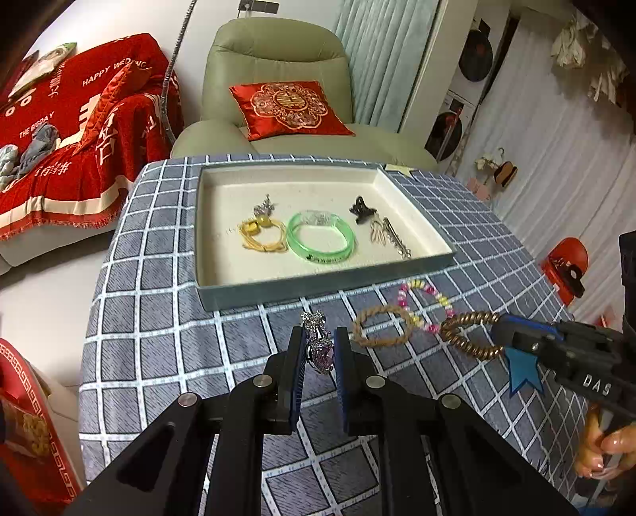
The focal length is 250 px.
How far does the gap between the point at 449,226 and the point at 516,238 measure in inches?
9.93

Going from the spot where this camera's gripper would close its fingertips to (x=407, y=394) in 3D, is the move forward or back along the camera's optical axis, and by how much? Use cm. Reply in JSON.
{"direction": "back", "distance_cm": 6.0}

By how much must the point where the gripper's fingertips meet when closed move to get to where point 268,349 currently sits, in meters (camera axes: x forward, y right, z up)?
(0.053, -0.041, -0.027)

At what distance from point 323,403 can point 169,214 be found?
0.271 metres

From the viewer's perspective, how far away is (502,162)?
1615 mm

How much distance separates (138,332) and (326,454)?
0.588ft

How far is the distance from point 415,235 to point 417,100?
3.811ft

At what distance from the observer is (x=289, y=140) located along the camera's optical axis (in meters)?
0.733

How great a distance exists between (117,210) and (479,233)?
1019mm

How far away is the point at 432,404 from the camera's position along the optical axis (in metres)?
0.068

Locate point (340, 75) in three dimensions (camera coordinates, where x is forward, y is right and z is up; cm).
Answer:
(101.0, 10.8, 106.4)

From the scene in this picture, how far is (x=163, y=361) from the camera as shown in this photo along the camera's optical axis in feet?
0.510

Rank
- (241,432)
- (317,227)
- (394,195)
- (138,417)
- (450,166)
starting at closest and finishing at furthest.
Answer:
(241,432) < (138,417) < (317,227) < (394,195) < (450,166)

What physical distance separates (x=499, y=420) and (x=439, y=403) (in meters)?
0.211

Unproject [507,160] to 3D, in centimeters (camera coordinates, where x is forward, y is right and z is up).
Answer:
(160.5, 173.3, 103.1)

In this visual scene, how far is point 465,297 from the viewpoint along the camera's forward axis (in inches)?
10.81

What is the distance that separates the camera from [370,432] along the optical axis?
65 mm

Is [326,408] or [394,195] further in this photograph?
[394,195]

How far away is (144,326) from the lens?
0.551ft

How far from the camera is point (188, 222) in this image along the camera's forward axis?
25.7 cm

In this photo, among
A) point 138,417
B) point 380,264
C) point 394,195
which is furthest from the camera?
point 394,195

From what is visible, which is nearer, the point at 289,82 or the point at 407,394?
the point at 407,394

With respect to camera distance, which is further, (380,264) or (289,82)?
(289,82)

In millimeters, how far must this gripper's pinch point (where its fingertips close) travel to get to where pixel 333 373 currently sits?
70

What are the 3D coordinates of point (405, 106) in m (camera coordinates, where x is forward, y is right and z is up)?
(1.038, 0.453, 0.881)

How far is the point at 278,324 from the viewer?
0.657ft

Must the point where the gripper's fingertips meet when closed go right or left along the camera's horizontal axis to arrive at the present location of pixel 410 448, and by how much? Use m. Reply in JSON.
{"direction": "right", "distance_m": 0.024}
